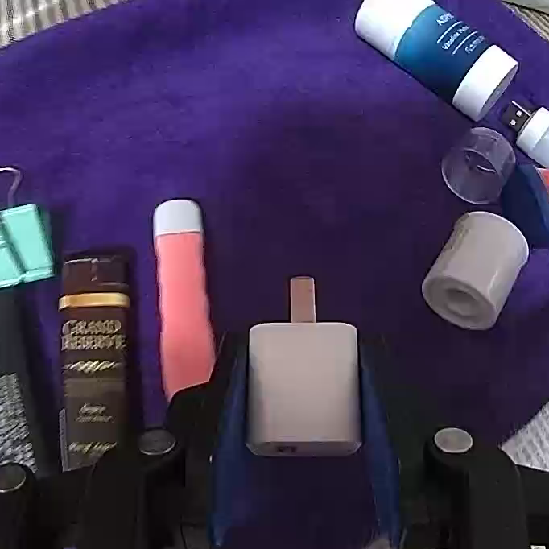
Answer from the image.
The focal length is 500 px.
What's the camera depth reading for the pink pen seen at x=177, y=220? No need to be exact. Answer: 16cm
Let me know the depth of the white charger seen at x=302, y=365. No need to be exact. Answer: 11cm
Is the white charger seen at x=302, y=365 small enough across to fit a 1.2cm opening? Answer: nope
